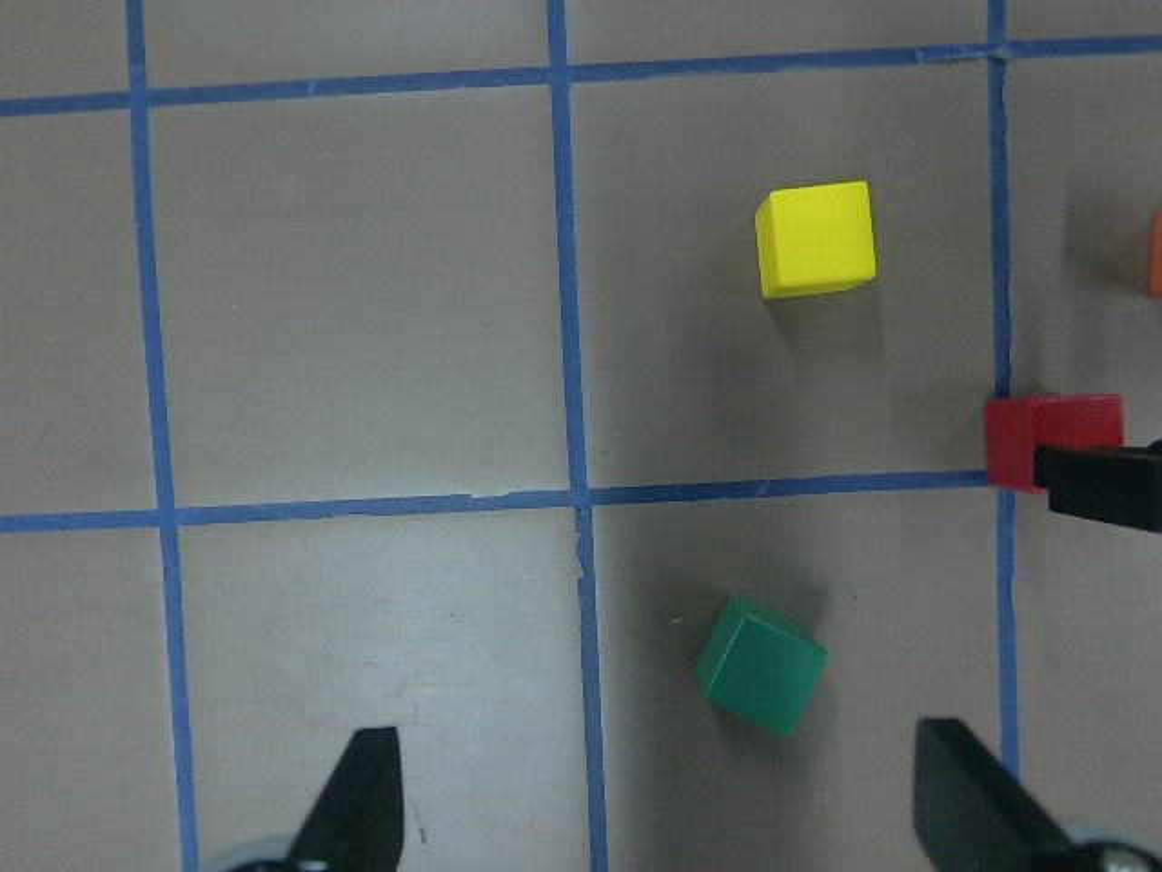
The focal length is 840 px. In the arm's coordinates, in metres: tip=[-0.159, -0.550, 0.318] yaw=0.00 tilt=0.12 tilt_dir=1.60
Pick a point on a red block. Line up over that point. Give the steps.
Red block: pixel (1072, 422)
Spot straight below the gripper: (615, 542)
Error right in the image ≈ 0.233 m
Error up in the image ≈ 0.063 m
Image right, in the arm's axes = (cos(yaw), sin(yaw)) = (cos(0.00), sin(0.00)) = (1.000, 0.000)
Image up, in the arm's axes = (-sin(yaw), cos(yaw)) = (0.000, 1.000)
Move = error right · image right + error up · image up = 0.233 · (1.000, 0.000) + 0.063 · (0.000, 1.000) = (0.233, 0.063) m
Target = tip + move = (-0.159, -0.550) + (0.233, 0.063) = (0.074, -0.487) m
Distance to move = √(0.233² + 0.063²) = 0.241 m
Lined up to begin with (within 0.02 m)? 0.241 ≥ 0.02, so no
